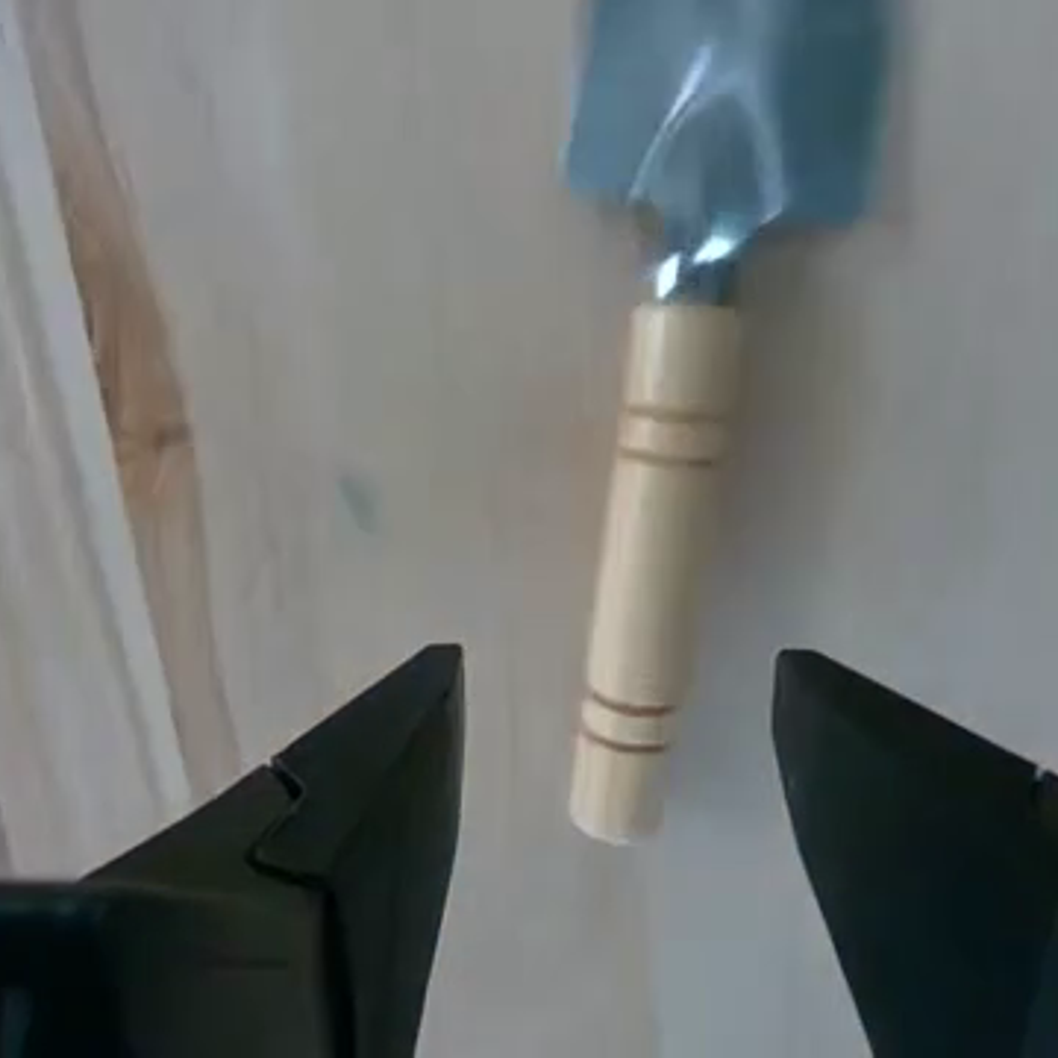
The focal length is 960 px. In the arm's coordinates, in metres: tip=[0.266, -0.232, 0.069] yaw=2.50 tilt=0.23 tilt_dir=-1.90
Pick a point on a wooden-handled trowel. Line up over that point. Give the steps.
Wooden-handled trowel: pixel (721, 136)
Spot straight below the gripper: (612, 607)
Gap right in the picture ≈ 0.016 m
Gap up in the picture ≈ 0.076 m
Picture right, in the arm's axes = (cos(yaw), sin(yaw)) = (cos(2.50), sin(2.50)) = (-0.801, 0.598)
Picture up, in the arm's axes = (-sin(yaw), cos(yaw)) = (-0.598, -0.801)
Move = gap right × picture right + gap up × picture up = 0.016 × (-0.801, 0.598) + 0.076 × (-0.598, -0.801) = (-0.058, -0.051) m
New position = tip + move = (0.266, -0.232) + (-0.058, -0.051) = (0.208, -0.283) m
Length of the move = √((-0.058)² + (-0.051)²) = 0.077 m
Lined up already (within 0.02 m)? 0.077 ≥ 0.02, so no
